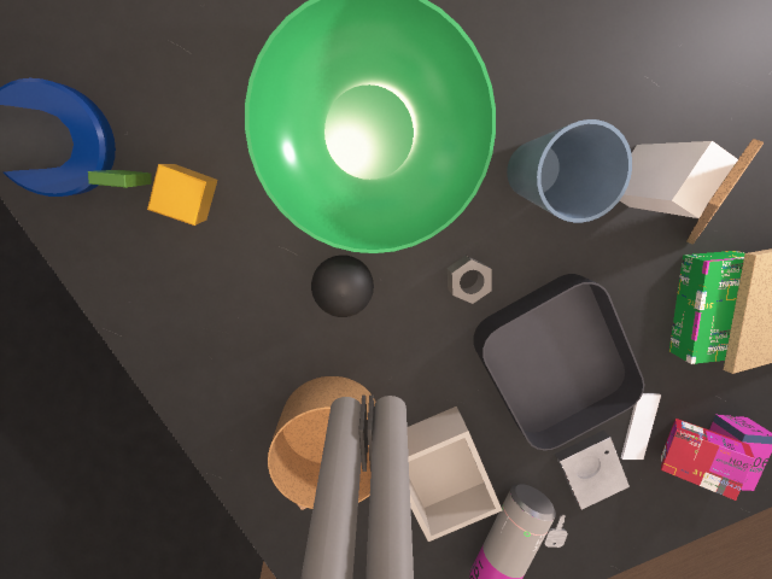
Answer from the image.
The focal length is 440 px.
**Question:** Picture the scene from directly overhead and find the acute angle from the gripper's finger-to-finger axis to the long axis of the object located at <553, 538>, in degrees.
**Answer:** ~78 deg.

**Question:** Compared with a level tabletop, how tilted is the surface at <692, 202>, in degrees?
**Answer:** ~0 deg.

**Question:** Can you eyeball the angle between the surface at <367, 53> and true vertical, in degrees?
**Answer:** ~61 deg.

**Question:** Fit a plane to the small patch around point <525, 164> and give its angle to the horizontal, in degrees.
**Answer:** ~83 deg.

